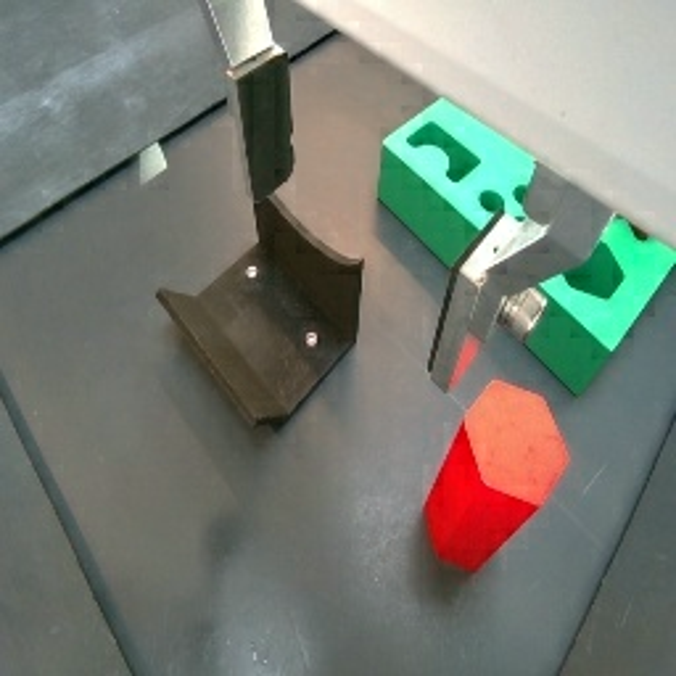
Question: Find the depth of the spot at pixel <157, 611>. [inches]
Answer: 10.1 in

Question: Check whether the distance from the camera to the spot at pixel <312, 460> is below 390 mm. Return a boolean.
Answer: true

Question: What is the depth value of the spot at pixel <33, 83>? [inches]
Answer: 15.7 in

